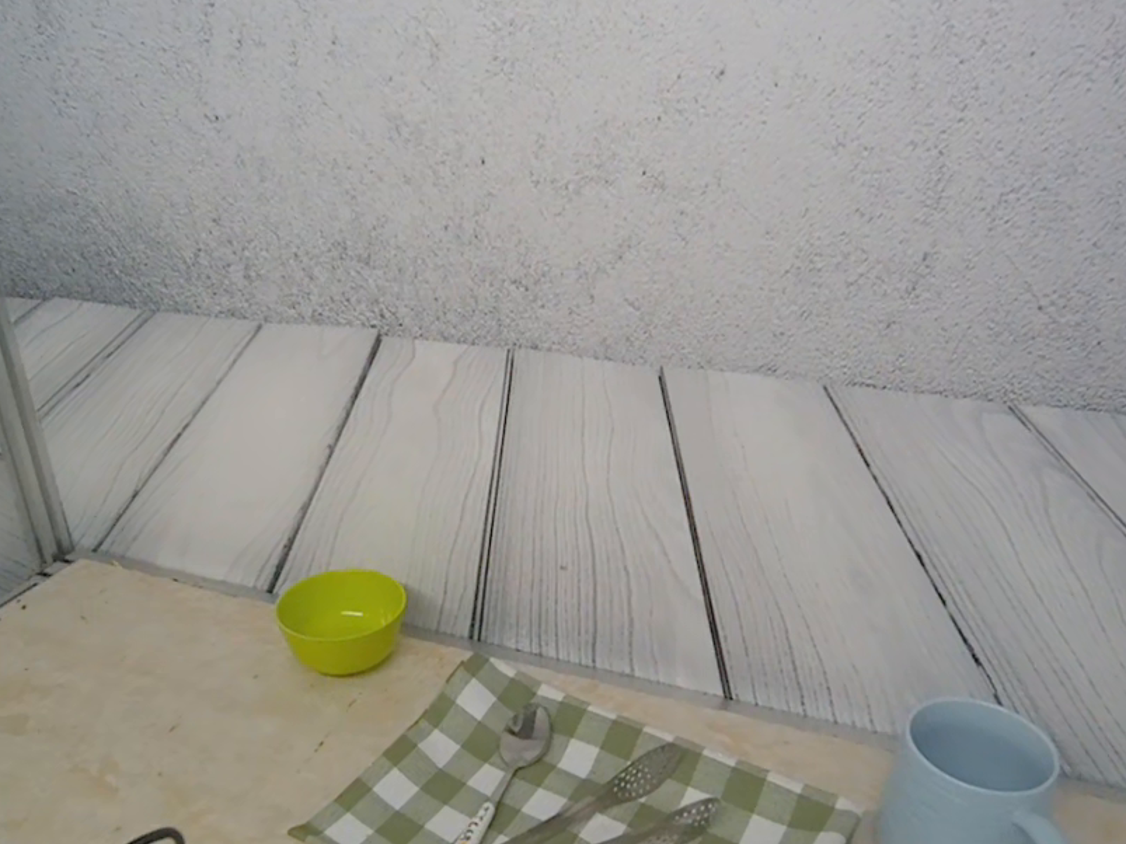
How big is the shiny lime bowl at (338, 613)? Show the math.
Physical size ≈ 10.1 cm
Opposite edges: (278, 622), (400, 622)
Size in the image = 400 - 278 = 122 px
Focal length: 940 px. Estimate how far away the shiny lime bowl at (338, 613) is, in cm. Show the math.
Distance = focal length * physical size / size in the image = 940 * 10.1 / 122 = 77.8 cm
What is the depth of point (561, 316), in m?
0.73
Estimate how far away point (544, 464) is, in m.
0.75
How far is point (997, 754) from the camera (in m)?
0.57
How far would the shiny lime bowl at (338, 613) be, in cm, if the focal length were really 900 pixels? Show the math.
Distance = focal length * physical size / size in the image = 900 * 10.1 / 122 = 74.5 cm
